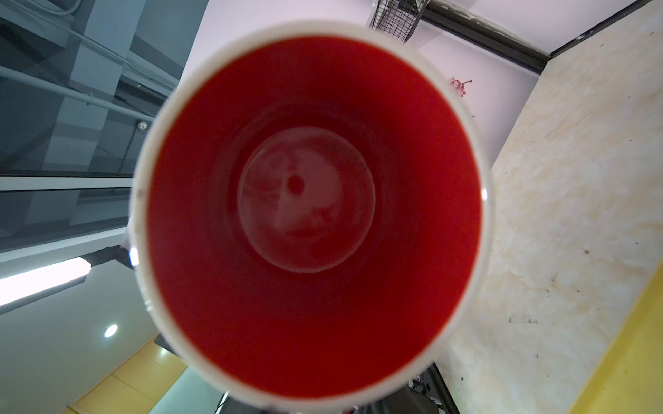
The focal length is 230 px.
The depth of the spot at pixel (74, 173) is 65.8 inches.
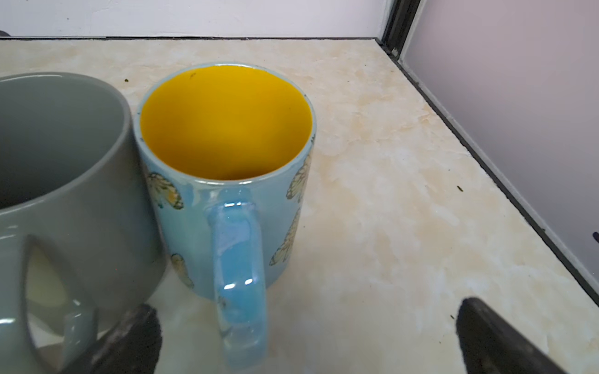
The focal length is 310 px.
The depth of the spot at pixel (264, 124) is 7.5 inches.
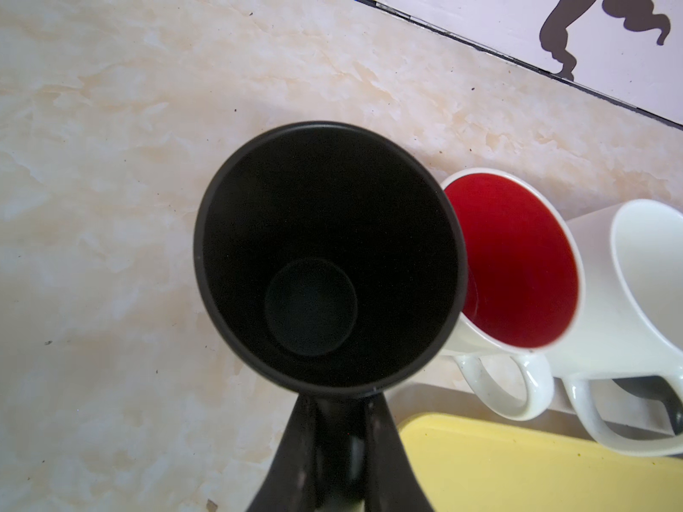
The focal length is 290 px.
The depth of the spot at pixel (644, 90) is 14.4 inches.
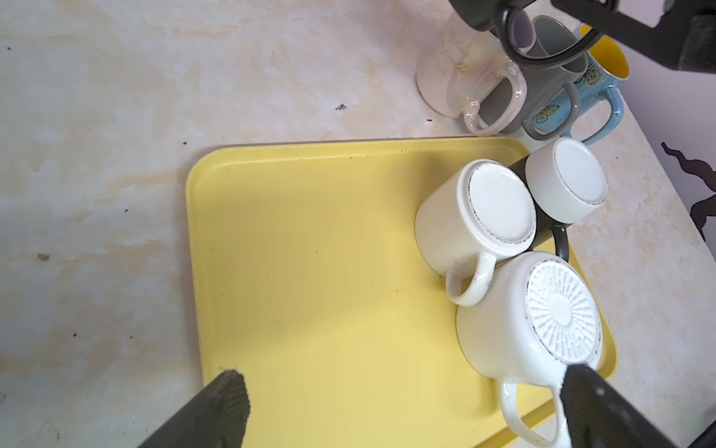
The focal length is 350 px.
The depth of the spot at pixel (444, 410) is 11.5 inches.
